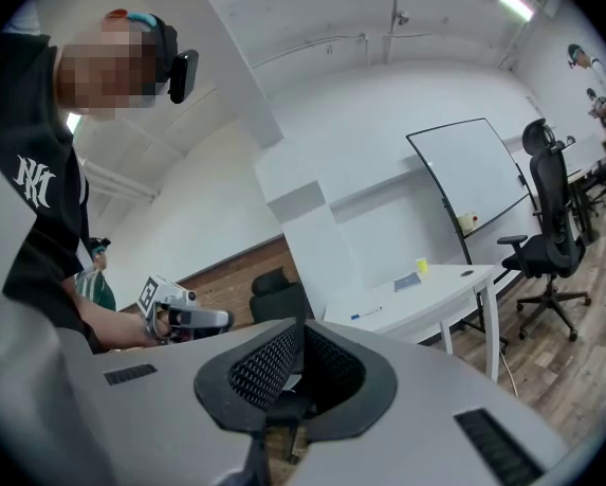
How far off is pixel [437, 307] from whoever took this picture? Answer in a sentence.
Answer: From the viewpoint of this photo, pixel [437, 307] is 45.5cm away.
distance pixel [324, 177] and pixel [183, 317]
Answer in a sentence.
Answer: The distance of pixel [324, 177] from pixel [183, 317] is about 130.1cm.
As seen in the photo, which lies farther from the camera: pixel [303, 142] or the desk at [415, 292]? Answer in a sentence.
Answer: Checking pixel [303, 142] against the desk at [415, 292], the farther from the camera turns out to be pixel [303, 142].
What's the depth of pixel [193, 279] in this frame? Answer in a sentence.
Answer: The depth of pixel [193, 279] is 164.6cm.
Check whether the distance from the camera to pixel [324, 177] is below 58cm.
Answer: nope
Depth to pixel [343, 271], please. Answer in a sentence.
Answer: The estimated depth of pixel [343, 271] from the camera is 113.2cm.
